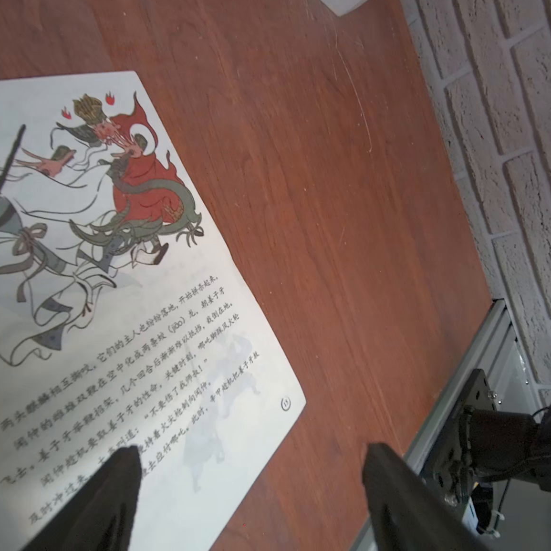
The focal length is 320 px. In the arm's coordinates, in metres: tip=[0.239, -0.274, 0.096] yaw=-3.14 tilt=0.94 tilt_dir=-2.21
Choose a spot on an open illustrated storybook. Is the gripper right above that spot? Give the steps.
Open illustrated storybook: at (102, 285)
Going straight down, the gripper lands at: (149, 409)
Offset right in the image ~ -0.027 m
Offset up in the image ~ 0.055 m
Image right, in the arm's axes = (cos(yaw), sin(yaw)) = (cos(-3.14), sin(-3.14)) = (-1.000, -0.002)
Image up, in the arm's axes = (-sin(yaw), cos(yaw)) = (0.002, -1.000)
Move = offset right * image right + offset up * image up = -0.027 * (-1.000, -0.002) + 0.055 * (0.002, -1.000) = (0.027, -0.055) m
Target = tip + move = (0.239, -0.274) + (0.027, -0.055) = (0.266, -0.329) m
Length of the move = sqrt(0.027**2 + (-0.055)**2) = 0.061 m
Lined up (within 0.02 m)? 0.061 >= 0.02, so no
